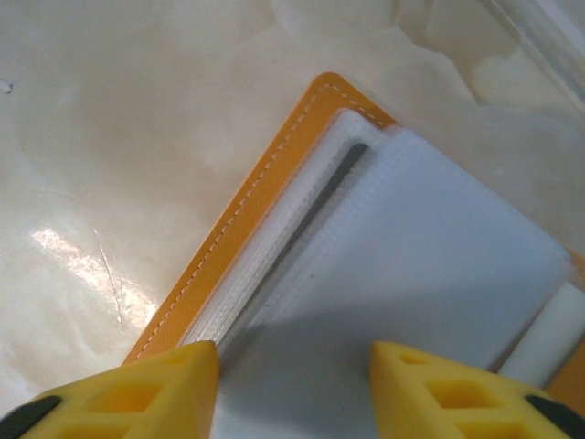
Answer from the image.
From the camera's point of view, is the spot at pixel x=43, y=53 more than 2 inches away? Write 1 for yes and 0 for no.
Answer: 1
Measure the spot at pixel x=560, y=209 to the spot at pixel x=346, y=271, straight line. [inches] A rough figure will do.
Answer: 3 inches.
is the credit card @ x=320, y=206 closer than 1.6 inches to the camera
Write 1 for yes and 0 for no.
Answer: 0
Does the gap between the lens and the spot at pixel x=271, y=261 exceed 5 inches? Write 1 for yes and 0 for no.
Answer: 0
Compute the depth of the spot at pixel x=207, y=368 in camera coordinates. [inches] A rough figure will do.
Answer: 3 inches.
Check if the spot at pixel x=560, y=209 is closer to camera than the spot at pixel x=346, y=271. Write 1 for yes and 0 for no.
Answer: 0
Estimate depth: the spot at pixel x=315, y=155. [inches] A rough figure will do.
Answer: 4 inches.
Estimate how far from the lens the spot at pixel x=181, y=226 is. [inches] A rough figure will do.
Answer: 4 inches.
